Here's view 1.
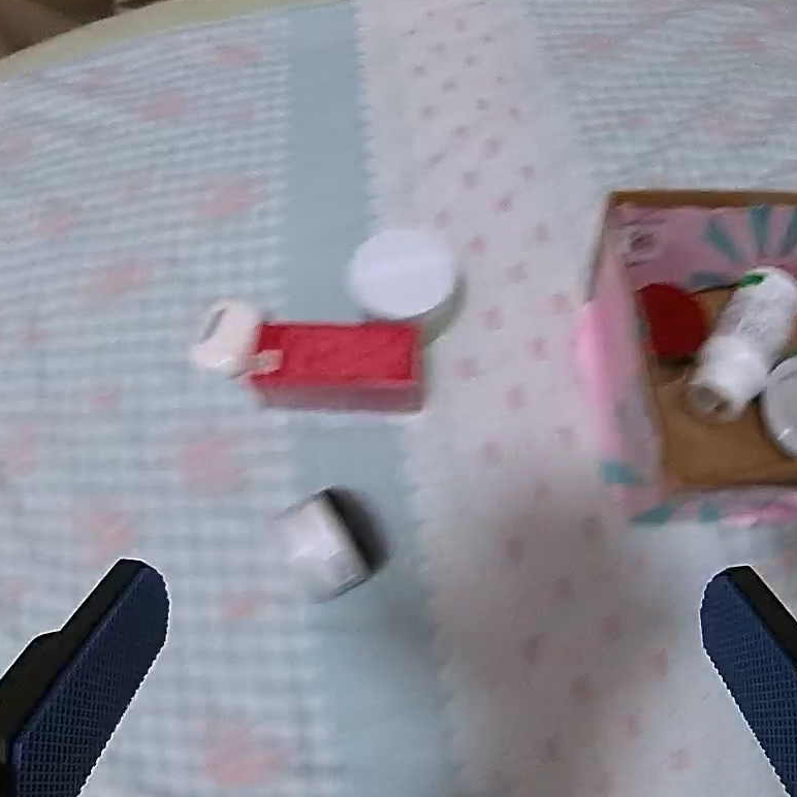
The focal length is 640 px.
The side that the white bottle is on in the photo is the right.
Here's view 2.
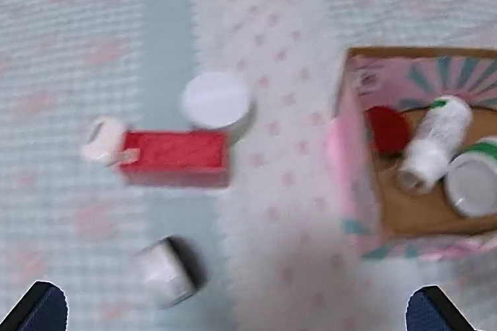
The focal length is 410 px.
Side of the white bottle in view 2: right.
